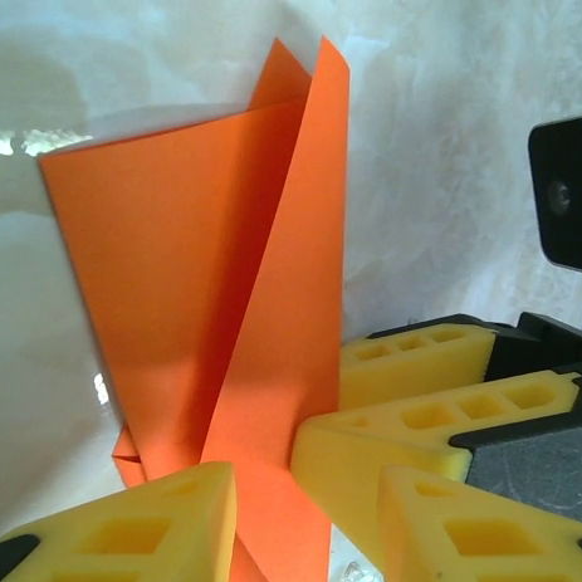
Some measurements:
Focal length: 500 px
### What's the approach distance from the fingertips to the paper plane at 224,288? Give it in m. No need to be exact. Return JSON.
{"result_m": 0.03}

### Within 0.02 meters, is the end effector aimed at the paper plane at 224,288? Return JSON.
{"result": false}

